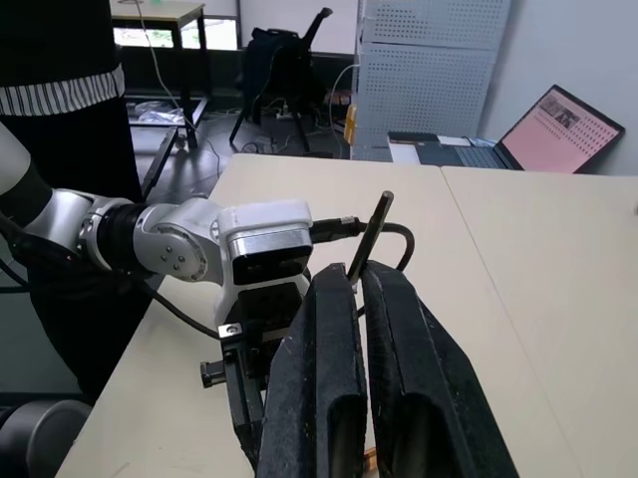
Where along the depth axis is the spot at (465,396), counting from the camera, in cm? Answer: I'd say 6.1 centimetres.
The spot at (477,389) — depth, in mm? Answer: Depth: 63 millimetres.
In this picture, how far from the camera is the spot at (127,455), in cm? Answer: I'd say 29.5 centimetres.
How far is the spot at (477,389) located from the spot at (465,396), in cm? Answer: I get 0.3 centimetres.
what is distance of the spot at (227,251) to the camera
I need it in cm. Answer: 19.2 centimetres.
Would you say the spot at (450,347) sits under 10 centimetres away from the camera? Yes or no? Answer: yes
